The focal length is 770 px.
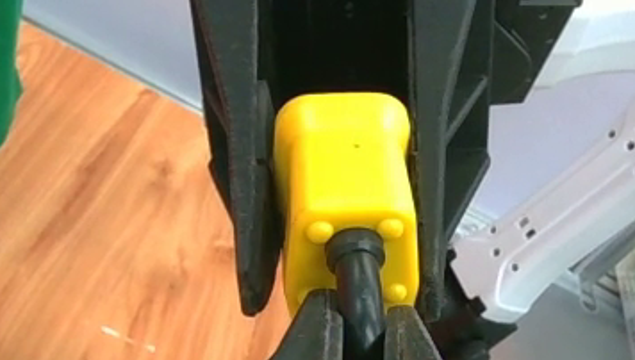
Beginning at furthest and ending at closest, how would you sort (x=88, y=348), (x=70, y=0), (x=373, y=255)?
1. (x=70, y=0)
2. (x=88, y=348)
3. (x=373, y=255)

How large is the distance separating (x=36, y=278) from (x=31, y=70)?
0.239m

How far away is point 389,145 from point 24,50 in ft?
2.230

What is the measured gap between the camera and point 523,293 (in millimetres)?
560

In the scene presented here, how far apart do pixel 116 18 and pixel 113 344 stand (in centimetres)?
41.6

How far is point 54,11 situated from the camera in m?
0.864

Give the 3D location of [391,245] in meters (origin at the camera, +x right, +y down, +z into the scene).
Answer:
(0.013, 0.012, 0.138)

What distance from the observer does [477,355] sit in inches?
22.88

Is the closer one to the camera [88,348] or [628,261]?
[88,348]

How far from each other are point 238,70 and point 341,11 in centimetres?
5.3

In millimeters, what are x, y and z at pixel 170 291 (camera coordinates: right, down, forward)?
(-119, 91, 634)

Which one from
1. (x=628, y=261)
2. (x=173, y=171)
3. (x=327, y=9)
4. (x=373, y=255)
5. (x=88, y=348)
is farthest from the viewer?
(x=628, y=261)

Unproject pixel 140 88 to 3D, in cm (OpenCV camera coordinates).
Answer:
(-17.7, -9.1, 79.5)

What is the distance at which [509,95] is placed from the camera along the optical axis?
1.066 ft

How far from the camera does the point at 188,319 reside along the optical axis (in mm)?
622

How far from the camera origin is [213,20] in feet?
0.554

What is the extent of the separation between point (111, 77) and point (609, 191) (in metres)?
0.500

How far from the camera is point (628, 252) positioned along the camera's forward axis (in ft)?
2.944

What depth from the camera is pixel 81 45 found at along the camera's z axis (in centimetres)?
87.4

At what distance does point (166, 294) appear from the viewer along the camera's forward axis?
63.0 cm

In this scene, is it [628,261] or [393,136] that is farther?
[628,261]

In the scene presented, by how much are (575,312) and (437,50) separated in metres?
0.793

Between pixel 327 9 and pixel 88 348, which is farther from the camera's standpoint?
pixel 88 348
